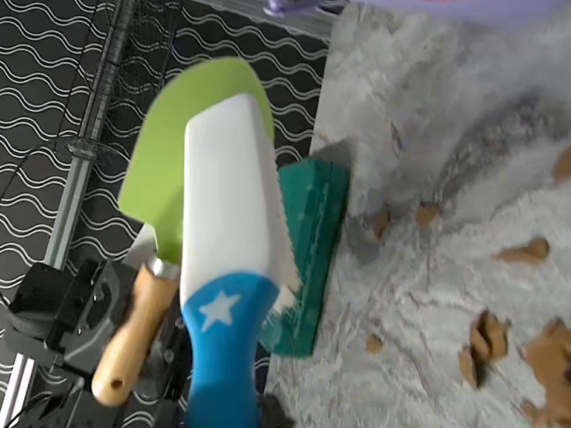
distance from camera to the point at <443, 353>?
0.317 m
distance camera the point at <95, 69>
0.690 m
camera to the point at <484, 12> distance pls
0.288 m
